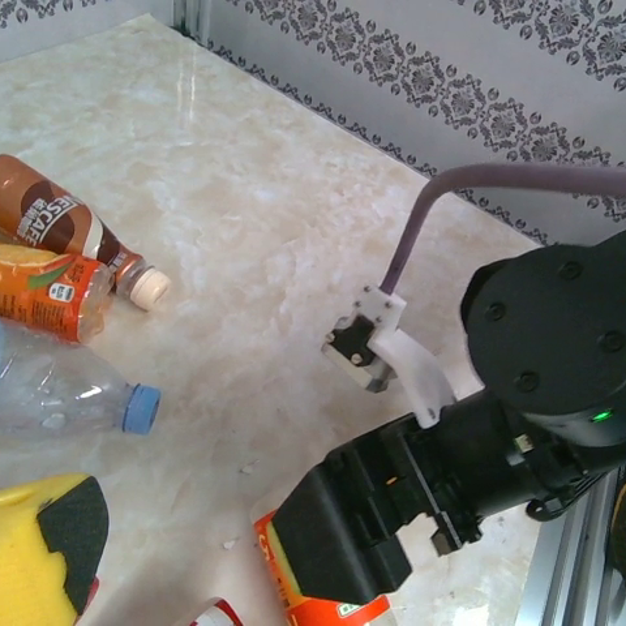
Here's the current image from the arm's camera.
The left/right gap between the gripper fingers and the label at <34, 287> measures 22 cm to the left.
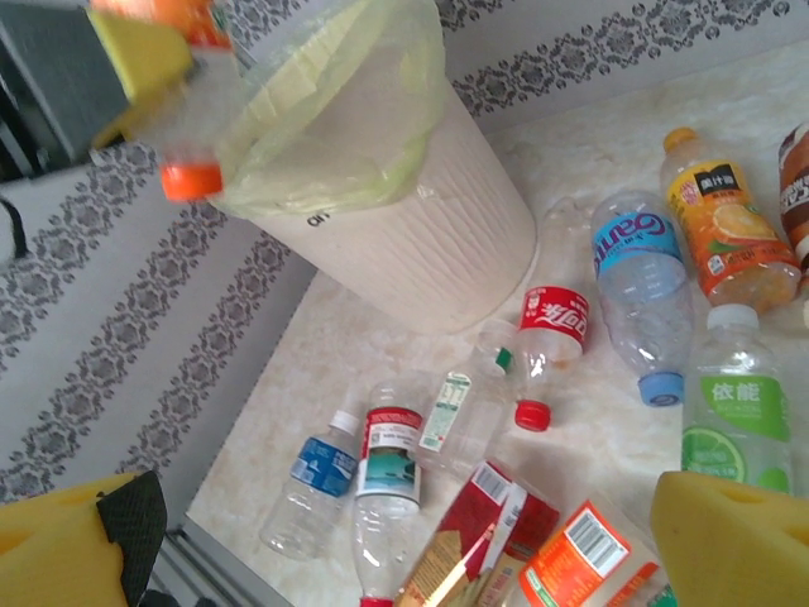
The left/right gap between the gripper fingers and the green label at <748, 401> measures 22 cm to the right.
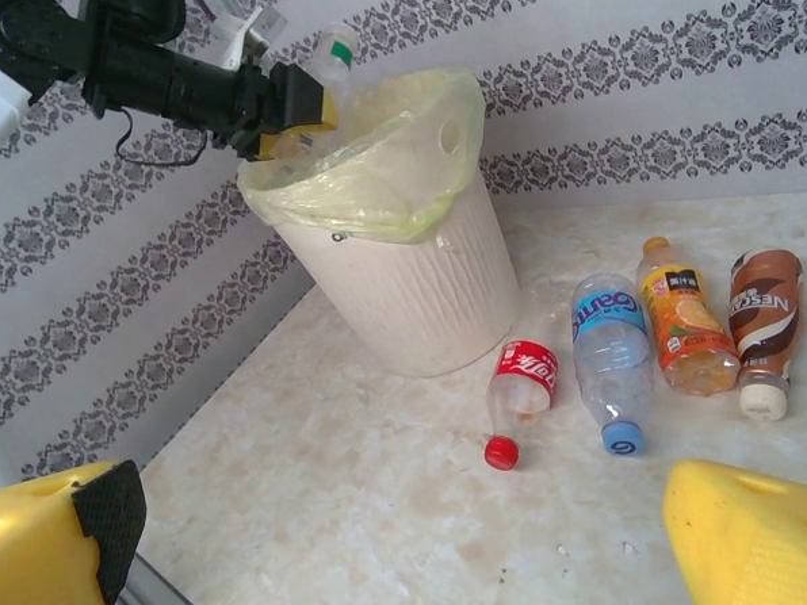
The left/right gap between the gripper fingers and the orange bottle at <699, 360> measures 26 cm to the right.
